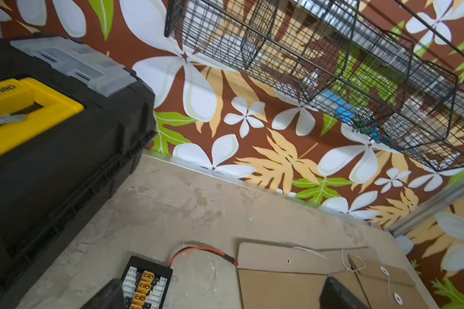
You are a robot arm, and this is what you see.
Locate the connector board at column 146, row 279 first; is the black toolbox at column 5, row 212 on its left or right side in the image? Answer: Left.
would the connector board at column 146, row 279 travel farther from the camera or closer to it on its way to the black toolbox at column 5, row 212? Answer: Closer.
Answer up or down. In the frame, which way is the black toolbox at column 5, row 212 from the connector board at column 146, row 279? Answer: Up.
